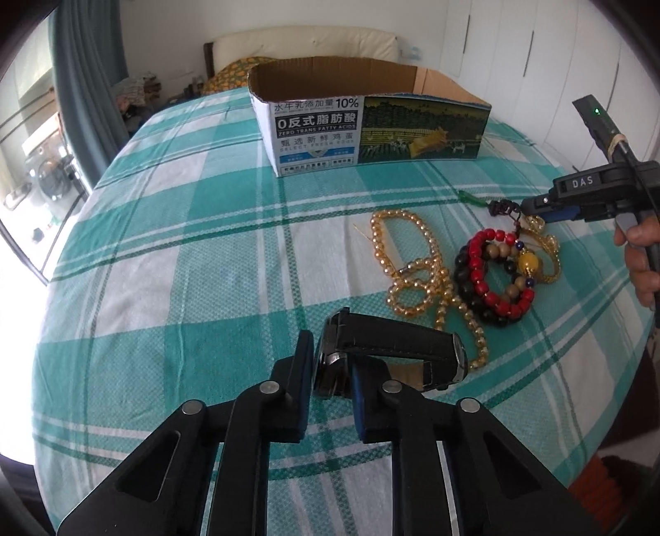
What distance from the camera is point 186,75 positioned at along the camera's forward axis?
4.933ft

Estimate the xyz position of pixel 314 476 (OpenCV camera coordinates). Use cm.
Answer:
(-0.7, 10.1, 9.7)

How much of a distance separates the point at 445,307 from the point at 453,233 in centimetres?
7.9

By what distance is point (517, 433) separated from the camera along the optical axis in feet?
0.327

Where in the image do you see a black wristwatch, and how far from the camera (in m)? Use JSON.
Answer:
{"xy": [391, 349], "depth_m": 0.096}

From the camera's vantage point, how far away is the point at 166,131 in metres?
0.356

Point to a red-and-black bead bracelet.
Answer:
[494, 276]

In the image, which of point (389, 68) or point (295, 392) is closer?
point (295, 392)

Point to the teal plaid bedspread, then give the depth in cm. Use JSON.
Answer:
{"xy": [185, 268], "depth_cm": 17.1}

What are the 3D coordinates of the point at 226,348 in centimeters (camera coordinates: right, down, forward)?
(-5.9, 4.4, 13.7)

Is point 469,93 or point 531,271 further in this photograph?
point 469,93

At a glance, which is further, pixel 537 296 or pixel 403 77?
pixel 403 77

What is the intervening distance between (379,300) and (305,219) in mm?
90

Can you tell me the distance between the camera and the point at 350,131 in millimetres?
217

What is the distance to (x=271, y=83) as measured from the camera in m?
0.299

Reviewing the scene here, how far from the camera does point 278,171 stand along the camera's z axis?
0.233 metres

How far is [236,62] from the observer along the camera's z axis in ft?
4.554

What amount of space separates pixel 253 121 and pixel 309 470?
1.411ft

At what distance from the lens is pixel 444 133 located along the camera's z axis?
23.9cm

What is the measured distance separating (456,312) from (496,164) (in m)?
0.282
